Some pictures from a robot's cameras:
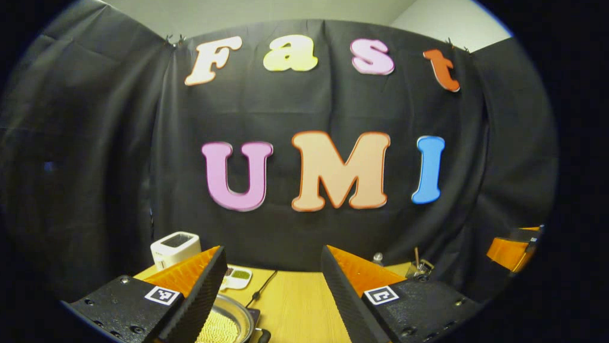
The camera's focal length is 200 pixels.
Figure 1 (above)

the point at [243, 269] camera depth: 67.2 cm
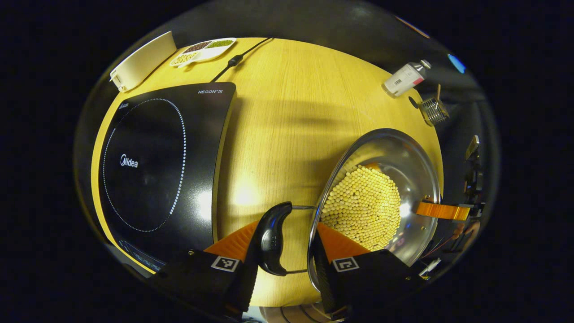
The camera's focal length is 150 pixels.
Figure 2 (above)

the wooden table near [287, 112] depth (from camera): 20.6 cm
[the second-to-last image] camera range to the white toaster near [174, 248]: 51.4 cm
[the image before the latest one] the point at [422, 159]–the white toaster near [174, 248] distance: 101.7 cm
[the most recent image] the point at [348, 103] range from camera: 23.4 cm
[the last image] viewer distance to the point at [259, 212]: 17.0 cm
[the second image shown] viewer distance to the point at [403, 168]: 18.1 cm
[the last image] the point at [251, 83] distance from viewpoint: 20.8 cm
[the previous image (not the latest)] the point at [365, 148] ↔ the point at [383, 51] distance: 54.2 cm
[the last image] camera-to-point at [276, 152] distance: 19.0 cm
